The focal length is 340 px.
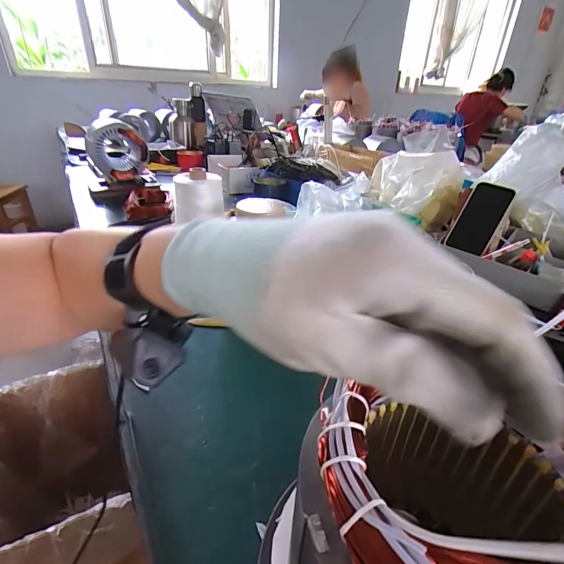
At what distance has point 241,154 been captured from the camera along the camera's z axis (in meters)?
1.30

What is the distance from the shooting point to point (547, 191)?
0.78m

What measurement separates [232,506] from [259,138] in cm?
142.3

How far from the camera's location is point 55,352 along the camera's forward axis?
61.62 inches

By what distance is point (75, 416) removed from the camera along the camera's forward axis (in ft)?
2.87

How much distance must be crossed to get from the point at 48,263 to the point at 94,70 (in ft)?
8.83

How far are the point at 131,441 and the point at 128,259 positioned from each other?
223 mm

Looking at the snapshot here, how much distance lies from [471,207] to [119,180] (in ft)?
3.12

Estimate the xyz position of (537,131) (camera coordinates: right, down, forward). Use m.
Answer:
(0.506, -0.297, 0.680)

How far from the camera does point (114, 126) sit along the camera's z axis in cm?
94.7

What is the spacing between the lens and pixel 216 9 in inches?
79.92

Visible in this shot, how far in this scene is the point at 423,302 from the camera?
0.11 meters

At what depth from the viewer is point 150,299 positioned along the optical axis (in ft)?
0.71

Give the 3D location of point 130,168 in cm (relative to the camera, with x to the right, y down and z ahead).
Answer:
(-46.4, -34.8, 105.4)

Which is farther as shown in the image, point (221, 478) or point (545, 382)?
point (221, 478)

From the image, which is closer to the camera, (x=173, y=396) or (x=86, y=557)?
(x=173, y=396)

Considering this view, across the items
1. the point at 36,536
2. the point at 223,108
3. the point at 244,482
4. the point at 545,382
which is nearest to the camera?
the point at 545,382

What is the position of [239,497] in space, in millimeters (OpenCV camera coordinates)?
(-37, 191, 304)

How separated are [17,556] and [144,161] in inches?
36.98

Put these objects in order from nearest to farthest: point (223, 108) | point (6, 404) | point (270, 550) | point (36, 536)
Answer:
1. point (270, 550)
2. point (36, 536)
3. point (6, 404)
4. point (223, 108)

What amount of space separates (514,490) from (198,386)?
12.65 inches

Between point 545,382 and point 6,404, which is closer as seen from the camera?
point 545,382

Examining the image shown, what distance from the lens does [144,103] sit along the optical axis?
2348mm
